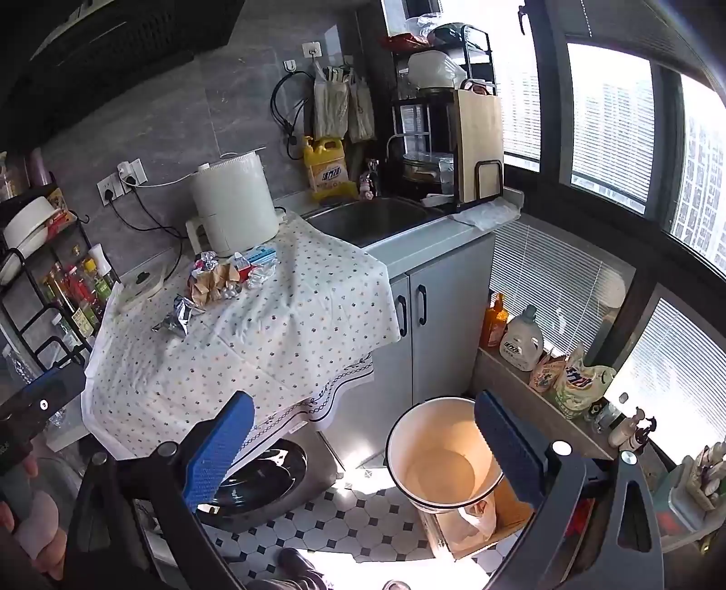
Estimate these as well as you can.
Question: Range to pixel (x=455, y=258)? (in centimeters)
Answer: That's 67.2 centimeters.

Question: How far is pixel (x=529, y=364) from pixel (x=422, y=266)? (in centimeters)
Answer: approx 60.6 centimeters

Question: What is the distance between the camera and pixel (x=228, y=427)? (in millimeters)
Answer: The depth is 86 millimeters.

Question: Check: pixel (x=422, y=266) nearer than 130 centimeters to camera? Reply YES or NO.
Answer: YES

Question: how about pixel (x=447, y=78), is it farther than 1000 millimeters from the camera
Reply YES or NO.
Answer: NO

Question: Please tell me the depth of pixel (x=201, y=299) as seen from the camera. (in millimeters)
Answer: It's roughly 525 millimeters from the lens.

